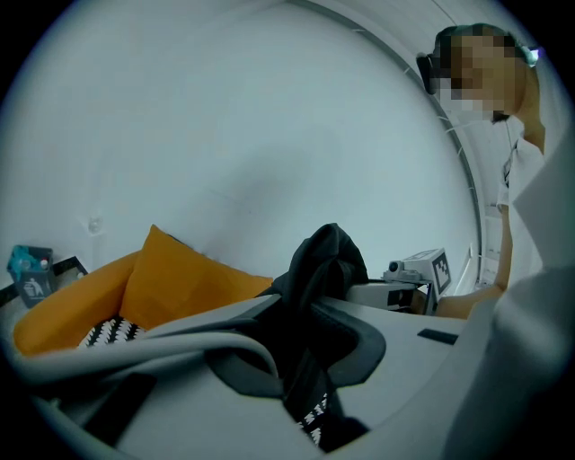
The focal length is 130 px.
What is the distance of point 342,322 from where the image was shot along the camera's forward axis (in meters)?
0.057

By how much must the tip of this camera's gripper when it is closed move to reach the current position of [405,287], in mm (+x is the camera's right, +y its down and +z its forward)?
(144, 22, 24)

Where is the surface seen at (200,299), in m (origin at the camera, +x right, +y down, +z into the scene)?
(-0.294, 0.238, 0.383)

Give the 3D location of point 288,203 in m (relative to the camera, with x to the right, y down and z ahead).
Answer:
(0.005, -0.114, 0.585)

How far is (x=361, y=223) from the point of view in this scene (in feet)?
2.205

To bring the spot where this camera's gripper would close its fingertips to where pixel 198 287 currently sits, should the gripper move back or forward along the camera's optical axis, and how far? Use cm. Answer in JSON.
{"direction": "forward", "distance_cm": 28.1}

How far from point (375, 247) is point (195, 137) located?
1.086 m

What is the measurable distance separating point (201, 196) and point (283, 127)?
47.9 centimetres

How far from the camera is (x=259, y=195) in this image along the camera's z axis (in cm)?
55.7

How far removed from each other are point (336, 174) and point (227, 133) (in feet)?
1.765

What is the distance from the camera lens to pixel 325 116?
56.5 cm

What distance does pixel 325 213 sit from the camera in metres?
0.623

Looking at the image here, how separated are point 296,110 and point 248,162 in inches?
13.96

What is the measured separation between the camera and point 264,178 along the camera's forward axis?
553mm

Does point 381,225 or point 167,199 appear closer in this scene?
point 167,199

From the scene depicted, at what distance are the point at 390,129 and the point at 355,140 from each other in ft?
1.221

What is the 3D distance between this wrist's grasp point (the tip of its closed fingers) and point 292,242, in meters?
0.498

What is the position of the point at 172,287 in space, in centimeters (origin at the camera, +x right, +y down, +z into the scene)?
(-38.2, 19.1, 34.8)

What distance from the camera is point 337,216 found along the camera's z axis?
0.638 metres

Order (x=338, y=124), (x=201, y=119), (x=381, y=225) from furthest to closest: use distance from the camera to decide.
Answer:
(x=381, y=225), (x=338, y=124), (x=201, y=119)

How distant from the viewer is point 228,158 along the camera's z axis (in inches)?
20.20

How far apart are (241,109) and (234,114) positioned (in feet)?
0.134

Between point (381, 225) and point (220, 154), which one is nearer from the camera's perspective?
point (220, 154)

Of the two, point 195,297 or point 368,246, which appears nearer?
point 195,297

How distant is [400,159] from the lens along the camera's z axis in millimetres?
690

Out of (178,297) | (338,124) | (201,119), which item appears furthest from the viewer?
(338,124)

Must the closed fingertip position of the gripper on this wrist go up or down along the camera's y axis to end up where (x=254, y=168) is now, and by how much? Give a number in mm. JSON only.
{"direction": "up", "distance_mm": 314}
